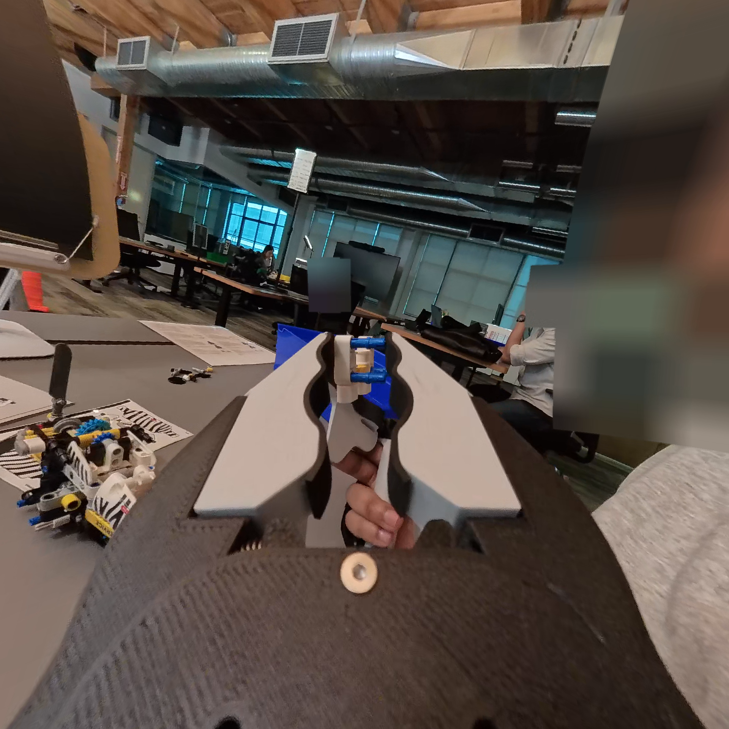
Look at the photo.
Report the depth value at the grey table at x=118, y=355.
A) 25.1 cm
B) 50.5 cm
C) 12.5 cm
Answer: B
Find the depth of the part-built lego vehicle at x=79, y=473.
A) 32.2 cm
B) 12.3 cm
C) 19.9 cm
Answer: C
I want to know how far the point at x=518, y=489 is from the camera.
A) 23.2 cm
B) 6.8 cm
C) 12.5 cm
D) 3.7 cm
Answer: B
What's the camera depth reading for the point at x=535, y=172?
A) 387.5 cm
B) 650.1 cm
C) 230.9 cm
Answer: A
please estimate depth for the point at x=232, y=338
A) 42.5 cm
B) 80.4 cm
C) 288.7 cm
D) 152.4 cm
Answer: B
